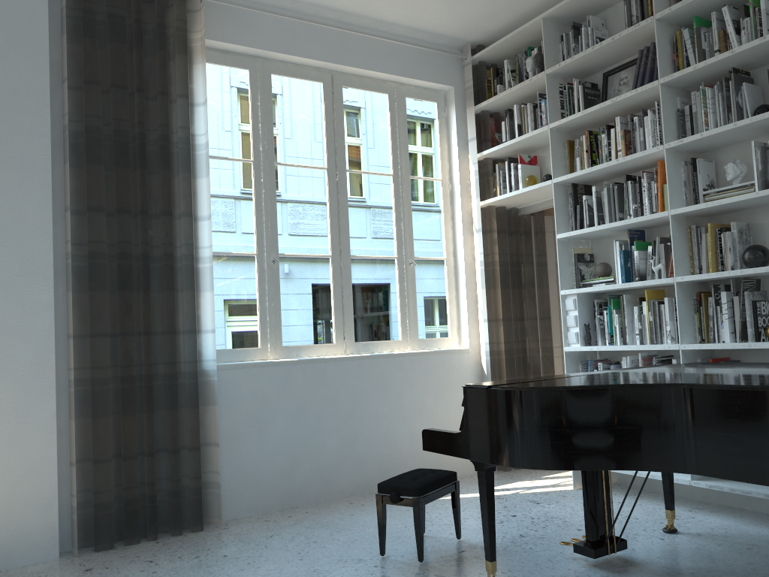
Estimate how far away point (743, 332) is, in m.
3.45
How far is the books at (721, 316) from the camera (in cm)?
360.1
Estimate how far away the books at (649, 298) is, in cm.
395.0
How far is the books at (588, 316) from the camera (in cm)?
436.3
